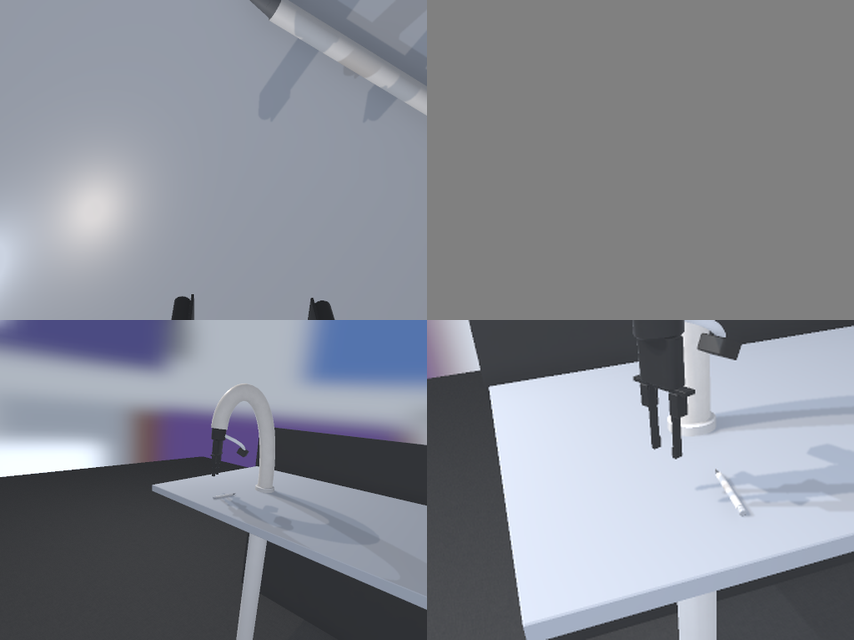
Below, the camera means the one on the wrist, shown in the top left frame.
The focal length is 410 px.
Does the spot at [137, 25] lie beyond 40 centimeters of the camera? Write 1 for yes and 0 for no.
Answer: 0
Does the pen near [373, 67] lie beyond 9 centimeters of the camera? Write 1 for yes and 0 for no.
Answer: 1
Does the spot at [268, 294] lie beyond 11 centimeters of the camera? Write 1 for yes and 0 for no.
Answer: 1
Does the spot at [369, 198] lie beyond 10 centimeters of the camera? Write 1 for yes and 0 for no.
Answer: 1
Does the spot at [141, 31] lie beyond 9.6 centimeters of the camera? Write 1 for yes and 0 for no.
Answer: 1
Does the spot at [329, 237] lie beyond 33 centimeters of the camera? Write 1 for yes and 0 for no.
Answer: 0
